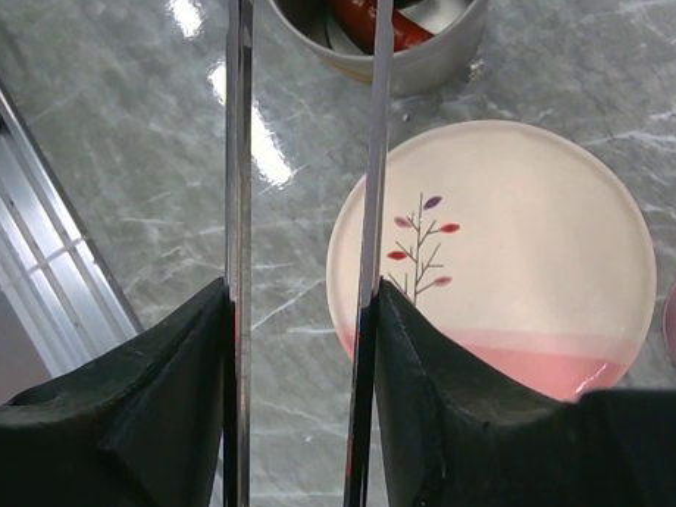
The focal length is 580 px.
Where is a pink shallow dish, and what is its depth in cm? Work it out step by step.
Pixel: (519, 237)
Opposite edges: (388, 164), (649, 327)
Apparent size = √((649 − 388)² + (327 − 164)²) = 308 px
Physical size ≈ 19.4 cm
Depth = focal length × physical size ÷ apparent size = 580 × 19.4 ÷ 308 = 36.5 cm
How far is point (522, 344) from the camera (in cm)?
38.4
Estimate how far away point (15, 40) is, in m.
0.45
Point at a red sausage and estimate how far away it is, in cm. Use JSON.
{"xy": [351, 0], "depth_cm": 34.9}
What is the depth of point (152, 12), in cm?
42.2
